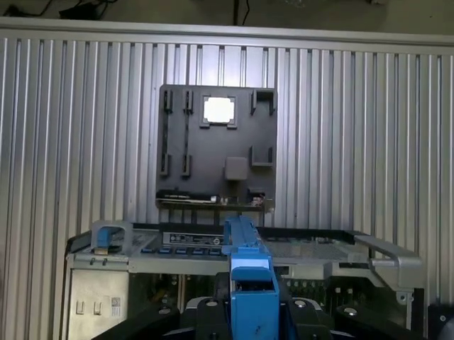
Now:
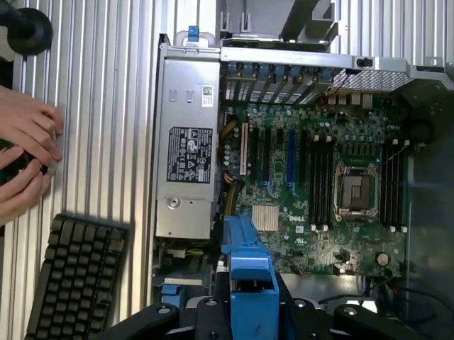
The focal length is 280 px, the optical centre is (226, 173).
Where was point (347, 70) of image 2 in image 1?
hidden
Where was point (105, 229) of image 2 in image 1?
out of view
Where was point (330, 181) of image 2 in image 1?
hidden
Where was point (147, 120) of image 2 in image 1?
hidden
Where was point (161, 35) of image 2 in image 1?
[68, 242]
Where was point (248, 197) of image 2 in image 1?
out of view
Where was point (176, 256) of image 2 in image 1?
out of view
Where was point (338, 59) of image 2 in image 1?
hidden
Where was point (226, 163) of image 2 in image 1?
hidden
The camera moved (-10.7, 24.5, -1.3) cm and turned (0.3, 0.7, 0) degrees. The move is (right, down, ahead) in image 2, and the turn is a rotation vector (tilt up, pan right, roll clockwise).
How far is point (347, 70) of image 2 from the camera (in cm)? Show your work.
Match in image 1: hidden, so can't triangulate
Depth: about 34.0 cm
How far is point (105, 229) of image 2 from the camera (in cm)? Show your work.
Match in image 1: out of view, so can't triangulate
Depth: about 45.3 cm
